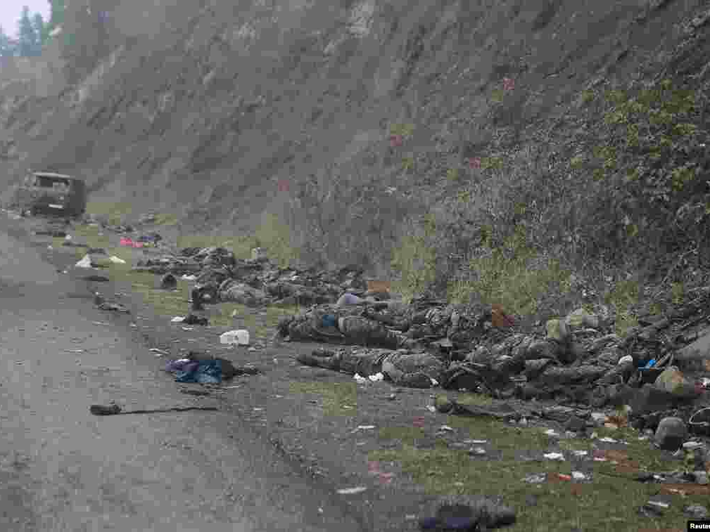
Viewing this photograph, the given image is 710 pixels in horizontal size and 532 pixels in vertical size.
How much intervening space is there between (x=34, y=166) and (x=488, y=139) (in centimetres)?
3877

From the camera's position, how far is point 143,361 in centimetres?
854

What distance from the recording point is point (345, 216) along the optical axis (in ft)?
61.6

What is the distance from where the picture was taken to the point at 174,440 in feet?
19.2

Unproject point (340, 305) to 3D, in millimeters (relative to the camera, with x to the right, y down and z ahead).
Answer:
(-204, 543, 12172)

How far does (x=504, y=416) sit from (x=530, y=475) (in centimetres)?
149

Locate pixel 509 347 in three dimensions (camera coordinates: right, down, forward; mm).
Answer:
(1604, 846, 9145)

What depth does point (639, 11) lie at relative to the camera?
17208 millimetres

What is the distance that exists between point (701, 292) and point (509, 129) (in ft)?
29.2

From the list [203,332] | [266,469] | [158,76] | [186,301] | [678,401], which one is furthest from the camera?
[158,76]

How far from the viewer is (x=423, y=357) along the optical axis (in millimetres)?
8663

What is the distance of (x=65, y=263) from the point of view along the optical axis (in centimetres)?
1739

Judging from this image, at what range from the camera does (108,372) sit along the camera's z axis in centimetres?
793

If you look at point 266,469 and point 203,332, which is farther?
point 203,332

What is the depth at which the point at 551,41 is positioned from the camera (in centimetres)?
1935

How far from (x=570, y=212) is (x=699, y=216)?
7.65 ft

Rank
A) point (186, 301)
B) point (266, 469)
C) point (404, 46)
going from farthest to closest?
point (404, 46), point (186, 301), point (266, 469)

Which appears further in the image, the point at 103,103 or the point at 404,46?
the point at 103,103

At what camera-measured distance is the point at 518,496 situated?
196 inches

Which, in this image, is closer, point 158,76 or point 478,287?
point 478,287

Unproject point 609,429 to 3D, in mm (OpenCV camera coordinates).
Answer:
(1930, 1240, 6703)

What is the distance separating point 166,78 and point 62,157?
8163mm

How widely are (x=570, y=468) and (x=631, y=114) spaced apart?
7.97 metres
